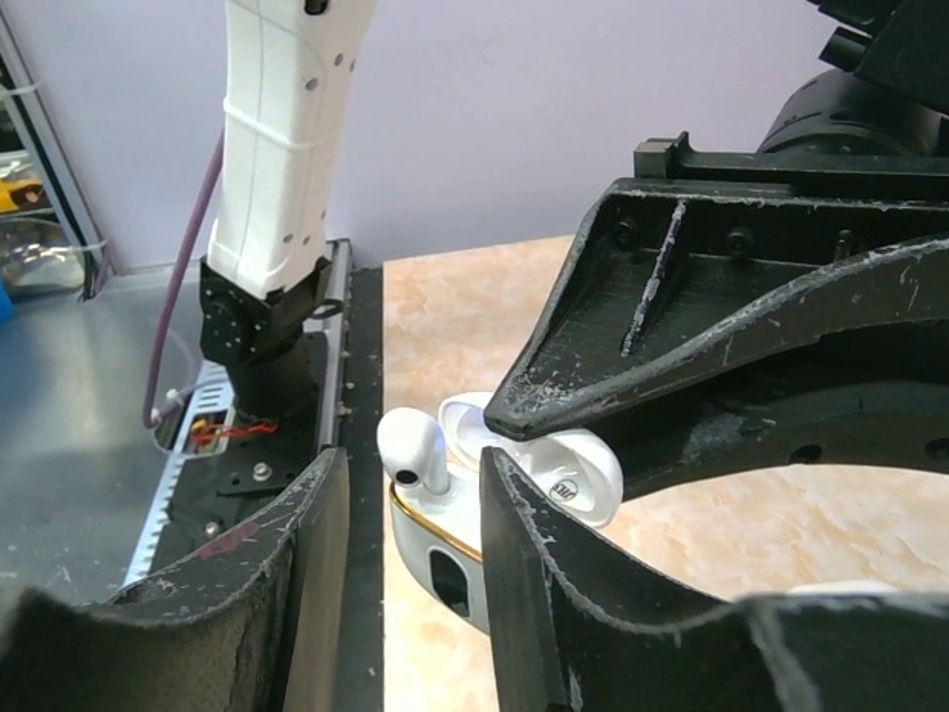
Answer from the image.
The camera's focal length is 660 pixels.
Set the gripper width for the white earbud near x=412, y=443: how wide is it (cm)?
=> 1.5 cm
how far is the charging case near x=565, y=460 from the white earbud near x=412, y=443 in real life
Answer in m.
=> 0.035 m
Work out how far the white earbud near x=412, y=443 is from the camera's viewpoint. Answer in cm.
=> 15.1 cm
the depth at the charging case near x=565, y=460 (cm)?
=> 15.1 cm
